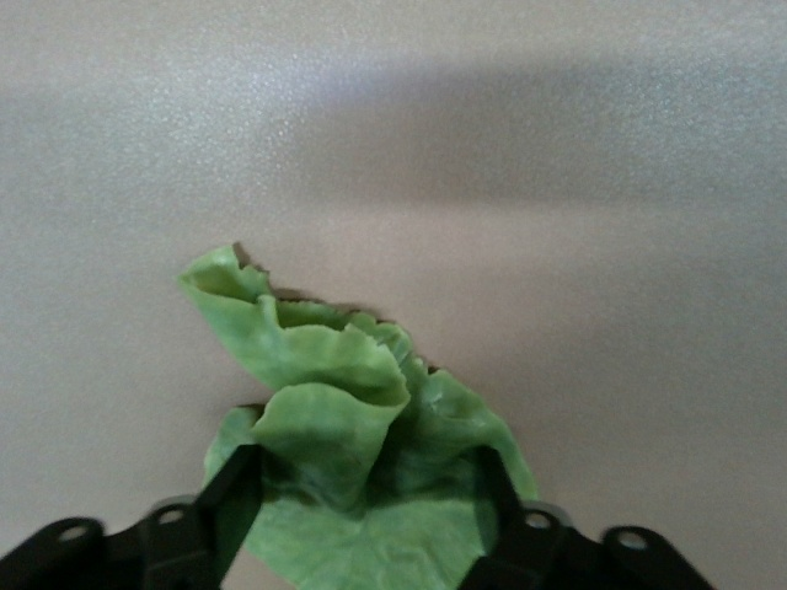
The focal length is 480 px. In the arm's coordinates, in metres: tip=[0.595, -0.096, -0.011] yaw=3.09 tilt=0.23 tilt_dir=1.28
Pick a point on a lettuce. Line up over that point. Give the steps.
Lettuce: pixel (357, 455)
Going straight down, the gripper lands at: (367, 480)
Error right in the image ≈ 0.002 m
Error up in the image ≈ 0.029 m
Image right, in the arm's axes = (cos(yaw), sin(yaw)) = (cos(3.09), sin(3.09)) = (-0.999, 0.052)
Image up, in the arm's axes = (-sin(yaw), cos(yaw)) = (-0.052, -0.999)
Move = error right * image right + error up * image up = 0.002 * (-0.999, 0.052) + 0.029 * (-0.052, -0.999) = (-0.004, -0.029) m
New position = tip + move = (0.595, -0.096) + (-0.004, -0.029) = (0.591, -0.125) m
Distance to move = sqrt((-0.004)^2 + (-0.029)^2) = 0.029 m
Lined up to begin with (within 0.02 m)? 0.029 >= 0.02, so no
